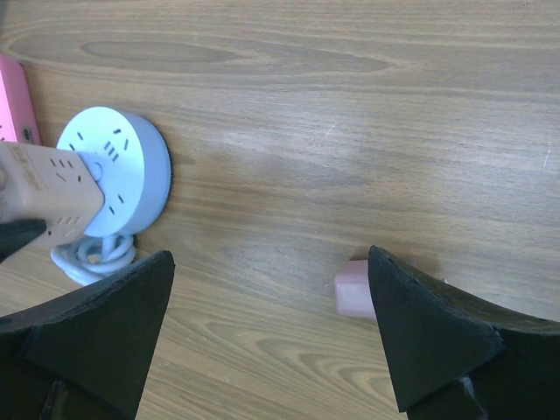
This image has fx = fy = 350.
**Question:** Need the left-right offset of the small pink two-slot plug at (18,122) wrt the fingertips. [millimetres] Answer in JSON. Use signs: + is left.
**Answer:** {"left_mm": 228}

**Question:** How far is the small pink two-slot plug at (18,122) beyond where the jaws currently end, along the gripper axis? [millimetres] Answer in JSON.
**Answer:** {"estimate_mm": 176}

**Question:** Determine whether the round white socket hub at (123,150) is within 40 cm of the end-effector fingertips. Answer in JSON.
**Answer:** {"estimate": true}

